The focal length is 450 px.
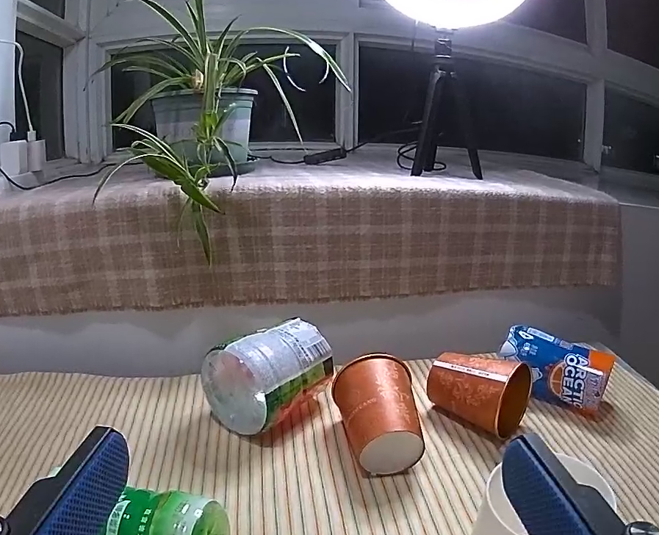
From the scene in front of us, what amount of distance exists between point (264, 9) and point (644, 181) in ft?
4.778

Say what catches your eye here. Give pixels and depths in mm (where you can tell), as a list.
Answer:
- clear labelled bottle (269,371)
- blue-orange can (563,378): 397 mm

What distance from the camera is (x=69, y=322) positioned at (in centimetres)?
46.9

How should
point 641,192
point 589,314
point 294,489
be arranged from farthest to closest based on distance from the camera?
1. point 641,192
2. point 589,314
3. point 294,489

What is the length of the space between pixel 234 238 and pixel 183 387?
0.550 feet

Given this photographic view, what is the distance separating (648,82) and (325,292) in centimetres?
162.9

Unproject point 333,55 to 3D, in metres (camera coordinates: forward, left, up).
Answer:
(1.164, -0.017, 0.592)

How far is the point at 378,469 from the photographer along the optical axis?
0.323m

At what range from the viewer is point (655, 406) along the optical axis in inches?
15.54

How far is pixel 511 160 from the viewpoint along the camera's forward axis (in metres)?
1.319

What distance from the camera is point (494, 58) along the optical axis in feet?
4.023

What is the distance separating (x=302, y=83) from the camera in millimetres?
1176

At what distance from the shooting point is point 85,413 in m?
0.377

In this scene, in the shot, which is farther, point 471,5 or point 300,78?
point 300,78

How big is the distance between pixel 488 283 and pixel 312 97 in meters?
0.842

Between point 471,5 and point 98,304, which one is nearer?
point 98,304

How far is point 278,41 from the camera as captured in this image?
3.643 ft

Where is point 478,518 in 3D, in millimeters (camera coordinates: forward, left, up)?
(193, -77, -124)
